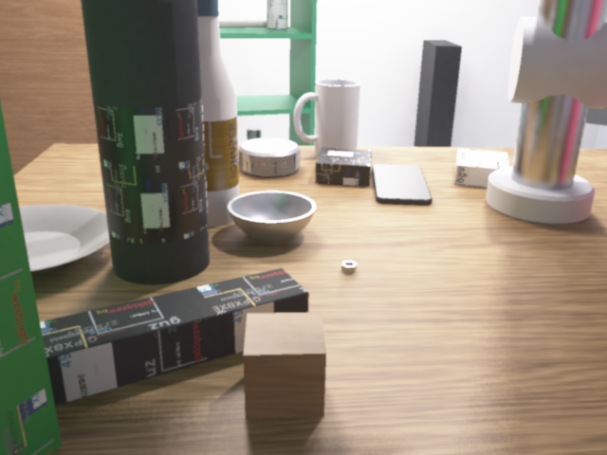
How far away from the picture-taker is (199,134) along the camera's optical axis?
51.8 cm

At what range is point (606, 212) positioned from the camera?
2.356 ft

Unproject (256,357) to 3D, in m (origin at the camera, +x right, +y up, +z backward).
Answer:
(-0.028, -0.077, -0.359)

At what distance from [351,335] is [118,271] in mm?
221

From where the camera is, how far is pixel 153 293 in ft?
1.71

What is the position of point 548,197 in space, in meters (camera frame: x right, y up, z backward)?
(0.276, 0.034, -0.665)

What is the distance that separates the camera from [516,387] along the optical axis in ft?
1.33

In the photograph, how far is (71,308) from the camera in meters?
0.50

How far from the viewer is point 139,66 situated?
46.4 centimetres

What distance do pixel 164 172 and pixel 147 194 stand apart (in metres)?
0.02

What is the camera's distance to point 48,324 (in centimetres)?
40.8

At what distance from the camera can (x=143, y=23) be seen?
1.486ft

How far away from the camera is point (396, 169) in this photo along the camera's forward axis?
0.84 meters

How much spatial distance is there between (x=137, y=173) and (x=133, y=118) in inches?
1.80

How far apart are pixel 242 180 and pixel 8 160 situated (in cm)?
52.2

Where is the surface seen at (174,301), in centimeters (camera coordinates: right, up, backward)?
(-9.2, -5.3, -43.7)
